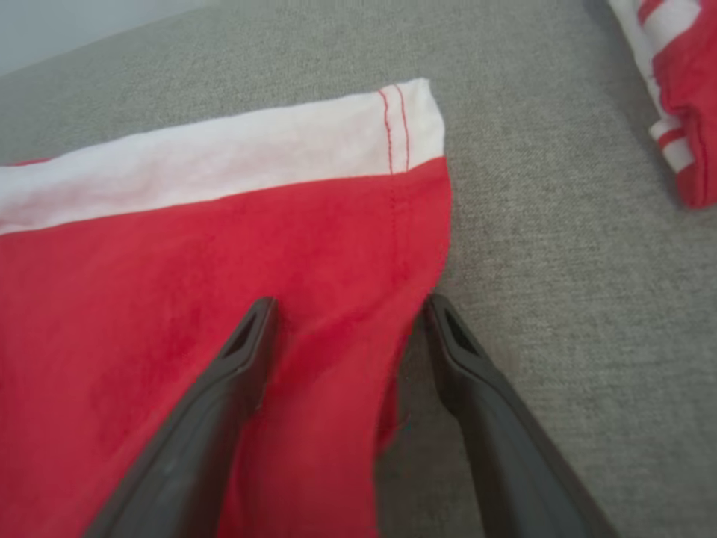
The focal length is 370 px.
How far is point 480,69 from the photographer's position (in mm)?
120

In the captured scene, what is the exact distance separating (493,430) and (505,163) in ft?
0.228

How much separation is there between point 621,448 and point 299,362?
7.0 centimetres

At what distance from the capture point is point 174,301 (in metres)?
0.110

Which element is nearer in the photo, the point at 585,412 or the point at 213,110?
the point at 585,412

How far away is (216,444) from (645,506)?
0.261 ft

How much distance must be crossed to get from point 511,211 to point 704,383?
0.177 ft

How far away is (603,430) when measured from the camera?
0.235ft

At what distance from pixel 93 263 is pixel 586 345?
5.71 inches

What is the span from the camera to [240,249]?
11.2 centimetres

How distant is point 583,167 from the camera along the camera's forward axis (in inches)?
3.83

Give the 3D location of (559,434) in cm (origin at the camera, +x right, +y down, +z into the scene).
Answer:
(4.0, 3.3, 7.2)

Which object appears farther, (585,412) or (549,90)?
(549,90)

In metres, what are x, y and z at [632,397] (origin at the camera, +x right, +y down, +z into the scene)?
(0.055, 0.026, 0.073)

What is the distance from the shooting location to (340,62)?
13.2cm

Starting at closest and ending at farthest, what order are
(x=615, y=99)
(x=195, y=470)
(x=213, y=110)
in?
(x=195, y=470) < (x=615, y=99) < (x=213, y=110)

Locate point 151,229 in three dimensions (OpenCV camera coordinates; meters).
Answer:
(-0.068, -0.013, 0.122)

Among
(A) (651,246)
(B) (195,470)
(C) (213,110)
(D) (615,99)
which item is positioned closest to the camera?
(B) (195,470)

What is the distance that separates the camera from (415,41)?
0.133 m

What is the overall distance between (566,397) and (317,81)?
0.121 metres

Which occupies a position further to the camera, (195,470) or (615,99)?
(615,99)

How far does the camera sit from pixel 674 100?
0.085 meters

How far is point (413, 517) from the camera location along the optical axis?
7.5 cm
